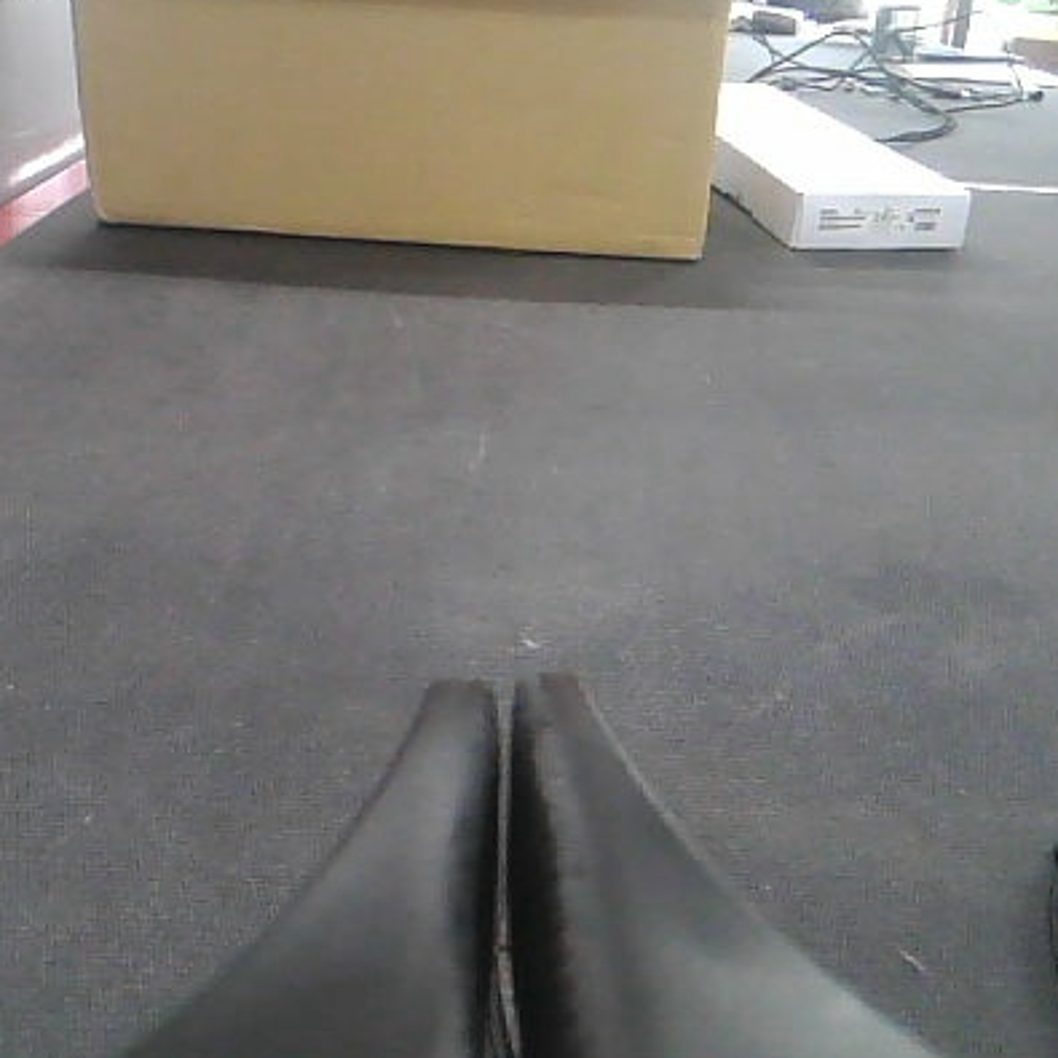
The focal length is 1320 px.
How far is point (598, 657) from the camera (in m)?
0.47
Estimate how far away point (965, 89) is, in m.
1.95
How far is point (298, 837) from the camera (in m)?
0.37
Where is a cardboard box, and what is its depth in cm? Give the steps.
Pixel: (456, 65)
Endpoints: (77, 43), (716, 80)
Apparent size = sqrt((716 - 77)**2 + (80 - 43)**2) = 640 px
True size ~ 44.7 cm
Distance = focal length * true size / apparent size = 1320 * 44.7 / 640 = 92.2 cm
